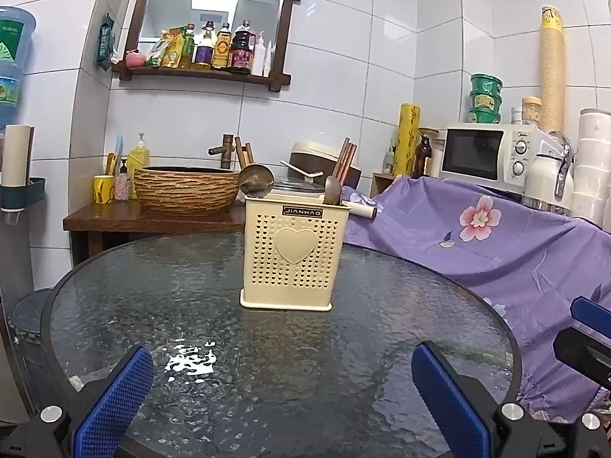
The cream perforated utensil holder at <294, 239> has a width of 13 centimetres.
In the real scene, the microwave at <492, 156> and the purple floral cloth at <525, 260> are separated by 46 centimetres, point to point.
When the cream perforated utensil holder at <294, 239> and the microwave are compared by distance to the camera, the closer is the cream perforated utensil holder.
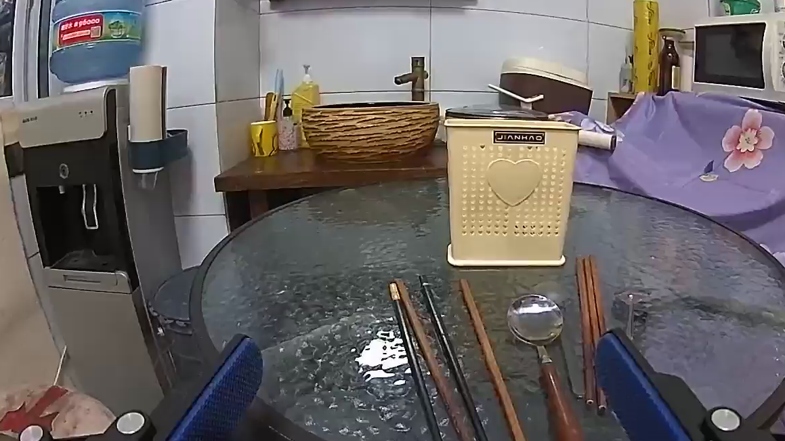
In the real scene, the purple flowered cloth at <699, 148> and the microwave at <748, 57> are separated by 31 centimetres, point to point.
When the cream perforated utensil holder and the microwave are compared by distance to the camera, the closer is the cream perforated utensil holder.
